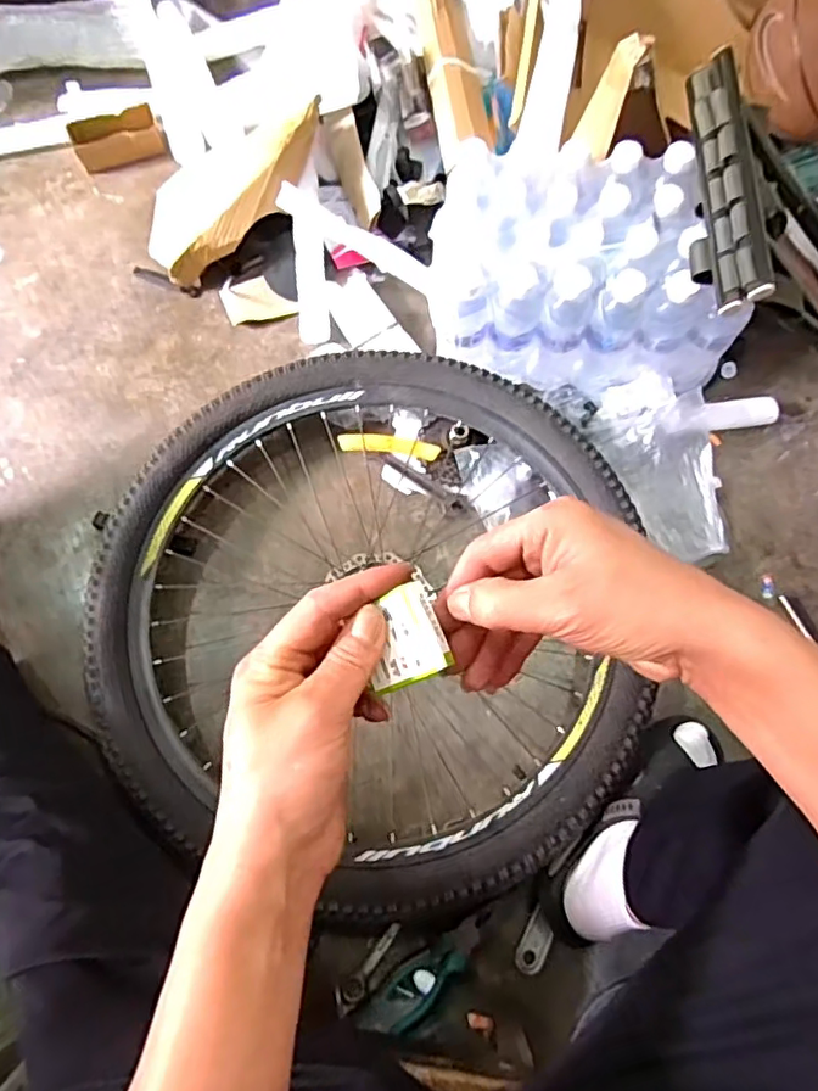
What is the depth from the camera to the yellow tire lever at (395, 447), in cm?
88.4
